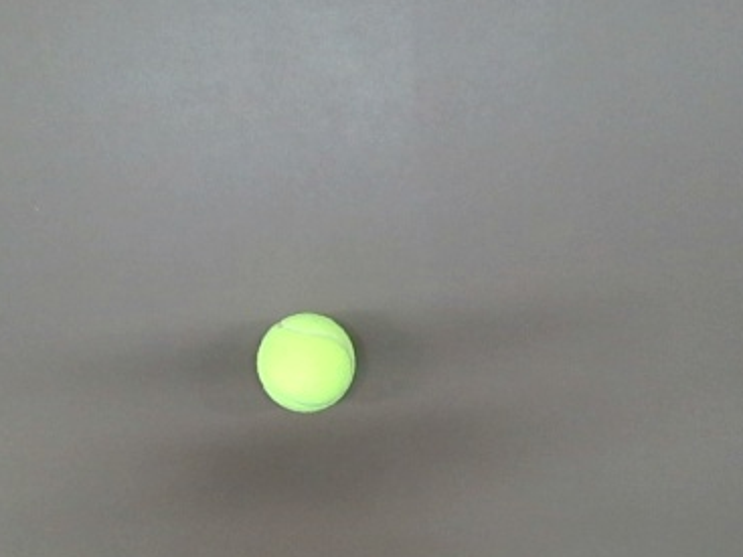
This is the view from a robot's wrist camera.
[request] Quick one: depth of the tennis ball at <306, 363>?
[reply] Looking through the camera, the tennis ball at <306, 363> is about 48.0 centimeters away.
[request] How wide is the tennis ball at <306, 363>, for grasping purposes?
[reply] Side to side, the width of the tennis ball at <306, 363> is about 6.2 centimeters.
